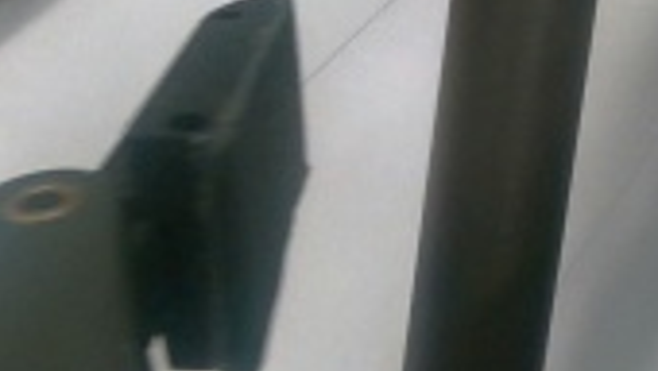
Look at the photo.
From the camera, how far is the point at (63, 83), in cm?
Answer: 24.9
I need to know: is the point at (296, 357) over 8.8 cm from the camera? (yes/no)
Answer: yes
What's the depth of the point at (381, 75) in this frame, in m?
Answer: 0.245
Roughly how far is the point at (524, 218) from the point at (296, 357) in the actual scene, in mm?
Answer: 116
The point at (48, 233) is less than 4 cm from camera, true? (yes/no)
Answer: no
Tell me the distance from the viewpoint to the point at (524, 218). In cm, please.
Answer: 9.6
